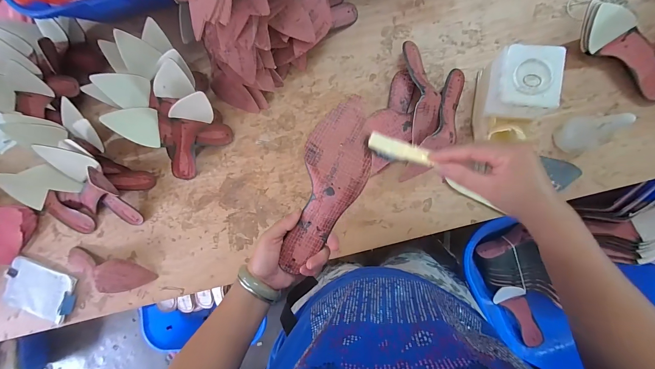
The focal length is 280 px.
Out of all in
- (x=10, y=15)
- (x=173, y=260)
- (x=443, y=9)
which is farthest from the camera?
(x=10, y=15)

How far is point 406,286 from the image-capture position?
35.3cm

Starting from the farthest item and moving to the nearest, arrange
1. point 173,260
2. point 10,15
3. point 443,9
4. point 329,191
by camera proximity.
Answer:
point 10,15, point 173,260, point 443,9, point 329,191

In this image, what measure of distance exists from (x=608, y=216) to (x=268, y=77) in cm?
89.4

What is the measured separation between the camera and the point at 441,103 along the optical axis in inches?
23.74

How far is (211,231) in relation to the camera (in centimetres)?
71.0

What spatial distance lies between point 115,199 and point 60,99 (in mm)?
289

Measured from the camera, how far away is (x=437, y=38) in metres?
0.657

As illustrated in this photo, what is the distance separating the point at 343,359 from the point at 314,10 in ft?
2.118

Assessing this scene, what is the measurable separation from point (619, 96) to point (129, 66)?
1061 mm

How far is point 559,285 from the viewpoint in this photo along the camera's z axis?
1.015 ft

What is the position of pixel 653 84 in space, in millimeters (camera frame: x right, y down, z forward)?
(647, -198, 561)

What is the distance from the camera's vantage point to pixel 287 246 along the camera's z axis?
1.264 feet

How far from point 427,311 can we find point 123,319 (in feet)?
6.288

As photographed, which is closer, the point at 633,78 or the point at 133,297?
the point at 633,78

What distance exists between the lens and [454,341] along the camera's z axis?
0.240 meters

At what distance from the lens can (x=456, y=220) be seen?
24.97 inches

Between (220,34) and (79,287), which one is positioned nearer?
(220,34)

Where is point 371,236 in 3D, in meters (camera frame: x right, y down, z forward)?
(0.102, 0.121, 0.655)

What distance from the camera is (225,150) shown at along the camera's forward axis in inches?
28.12

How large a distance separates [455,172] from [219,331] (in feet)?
1.135

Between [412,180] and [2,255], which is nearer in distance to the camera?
[412,180]

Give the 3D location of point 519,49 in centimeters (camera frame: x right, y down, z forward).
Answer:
(34.8, -24.4, 51.1)
